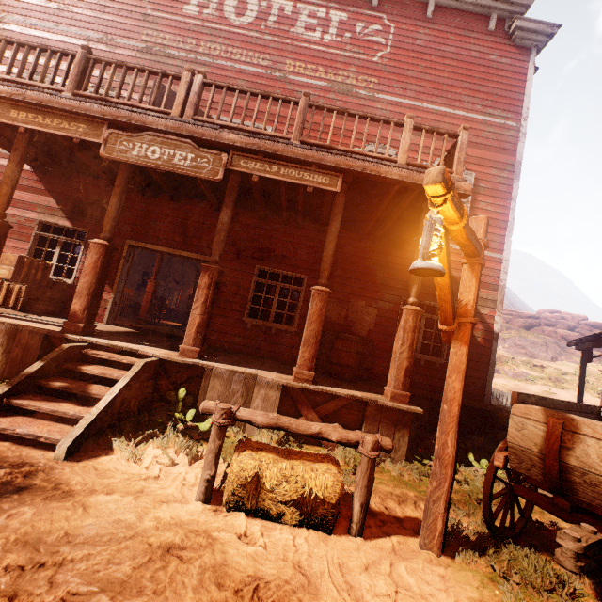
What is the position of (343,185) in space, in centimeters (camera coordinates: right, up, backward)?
(79, 213, -557)

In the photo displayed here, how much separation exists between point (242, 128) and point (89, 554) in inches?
224

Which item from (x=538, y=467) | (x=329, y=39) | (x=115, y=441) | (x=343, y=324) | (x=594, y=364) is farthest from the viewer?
(x=594, y=364)

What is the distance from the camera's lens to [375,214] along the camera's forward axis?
6.53 meters

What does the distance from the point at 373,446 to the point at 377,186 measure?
4640 mm

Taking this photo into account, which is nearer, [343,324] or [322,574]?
[322,574]

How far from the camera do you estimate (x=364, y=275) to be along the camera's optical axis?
818cm

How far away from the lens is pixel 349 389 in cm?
536

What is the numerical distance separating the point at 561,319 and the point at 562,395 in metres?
35.9

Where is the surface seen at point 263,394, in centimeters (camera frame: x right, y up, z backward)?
(-61, -153, -493)

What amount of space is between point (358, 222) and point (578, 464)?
619cm

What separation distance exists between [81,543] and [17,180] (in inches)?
251

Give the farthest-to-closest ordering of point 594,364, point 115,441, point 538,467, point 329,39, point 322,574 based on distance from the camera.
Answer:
point 594,364
point 329,39
point 115,441
point 538,467
point 322,574

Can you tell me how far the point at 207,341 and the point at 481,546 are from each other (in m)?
6.60

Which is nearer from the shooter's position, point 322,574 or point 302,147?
point 322,574

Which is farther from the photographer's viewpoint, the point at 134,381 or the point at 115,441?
the point at 134,381

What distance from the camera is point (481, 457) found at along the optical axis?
6.45 meters

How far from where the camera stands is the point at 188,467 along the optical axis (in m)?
3.52

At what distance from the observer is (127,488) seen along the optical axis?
287 centimetres

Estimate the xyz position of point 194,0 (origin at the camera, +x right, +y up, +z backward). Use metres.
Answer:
(-3.19, 8.99, -9.00)

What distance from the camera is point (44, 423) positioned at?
3490 mm

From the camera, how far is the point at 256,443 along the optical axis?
326 cm

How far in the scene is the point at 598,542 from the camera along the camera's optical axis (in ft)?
7.25
